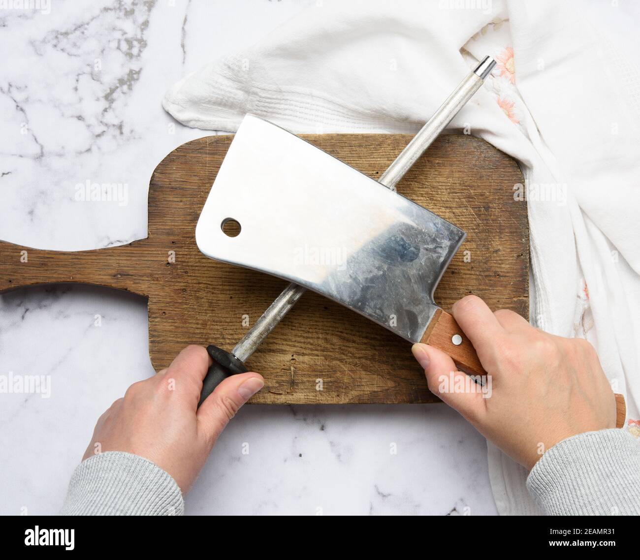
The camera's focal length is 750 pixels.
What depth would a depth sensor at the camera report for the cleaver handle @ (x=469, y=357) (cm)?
50.9
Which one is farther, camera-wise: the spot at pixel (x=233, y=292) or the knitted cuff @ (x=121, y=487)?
spot at pixel (x=233, y=292)
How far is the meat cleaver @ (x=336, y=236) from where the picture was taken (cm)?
49.9
